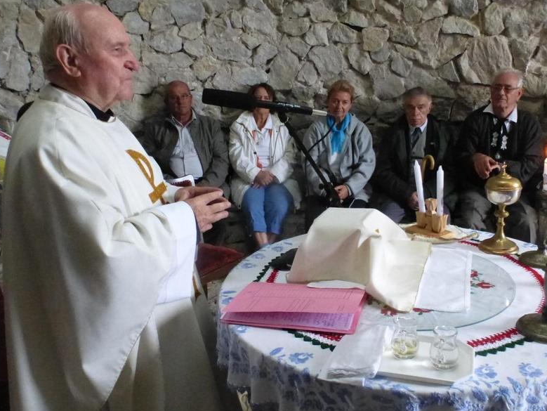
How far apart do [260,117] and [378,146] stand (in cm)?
95

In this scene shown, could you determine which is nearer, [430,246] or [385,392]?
[385,392]

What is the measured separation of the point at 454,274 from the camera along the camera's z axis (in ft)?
4.98

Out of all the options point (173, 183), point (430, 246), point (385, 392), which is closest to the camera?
point (385, 392)

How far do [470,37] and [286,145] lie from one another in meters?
1.54

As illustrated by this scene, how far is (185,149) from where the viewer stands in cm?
382

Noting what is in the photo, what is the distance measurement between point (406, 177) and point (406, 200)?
0.95 ft

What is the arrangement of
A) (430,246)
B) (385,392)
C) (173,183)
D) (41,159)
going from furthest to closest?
(173,183) → (430,246) → (41,159) → (385,392)

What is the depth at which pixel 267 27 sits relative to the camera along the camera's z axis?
399cm

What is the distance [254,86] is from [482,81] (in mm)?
1669

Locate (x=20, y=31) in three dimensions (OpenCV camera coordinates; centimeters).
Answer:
(-163, -112, 352)

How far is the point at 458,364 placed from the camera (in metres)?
1.08

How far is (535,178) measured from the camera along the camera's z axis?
3.47 meters

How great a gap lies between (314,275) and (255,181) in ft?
7.65

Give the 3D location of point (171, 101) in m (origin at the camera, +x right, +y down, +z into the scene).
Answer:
(-0.72, -0.73, 3.80)

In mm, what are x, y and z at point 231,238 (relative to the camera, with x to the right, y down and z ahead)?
(-303, 238, 3864)

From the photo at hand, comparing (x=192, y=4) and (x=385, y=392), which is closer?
(x=385, y=392)

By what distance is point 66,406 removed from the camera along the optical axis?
4.52ft

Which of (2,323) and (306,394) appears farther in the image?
(2,323)

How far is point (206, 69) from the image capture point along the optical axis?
400cm

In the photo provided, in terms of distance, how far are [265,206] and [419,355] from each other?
2590 mm

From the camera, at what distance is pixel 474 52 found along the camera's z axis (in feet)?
12.6

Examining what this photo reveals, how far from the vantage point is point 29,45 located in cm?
355
